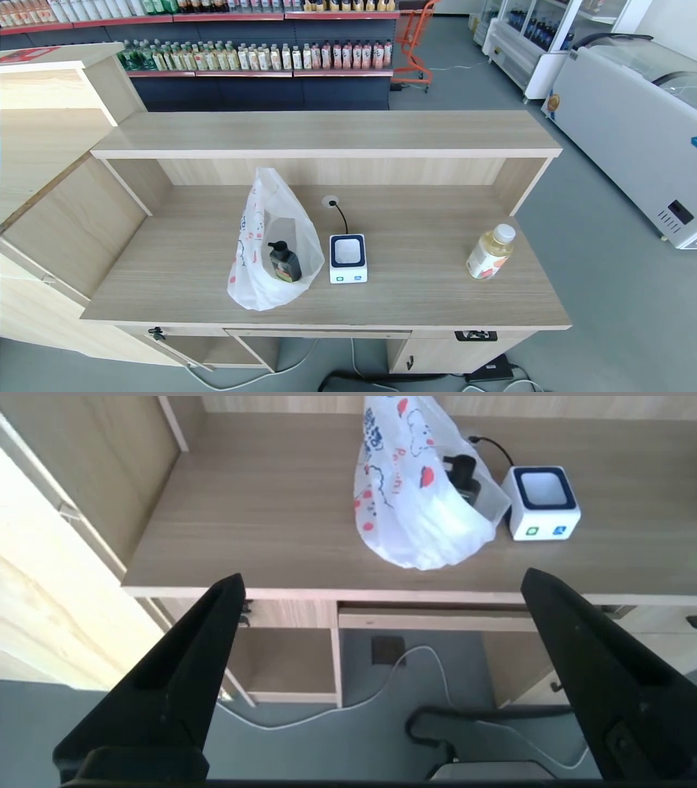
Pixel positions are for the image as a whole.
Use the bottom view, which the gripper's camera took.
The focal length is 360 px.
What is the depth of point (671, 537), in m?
0.61
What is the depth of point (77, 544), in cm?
50.8
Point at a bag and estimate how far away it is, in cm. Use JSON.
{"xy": [419, 505], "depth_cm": 47.7}
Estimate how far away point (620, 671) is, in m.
0.08
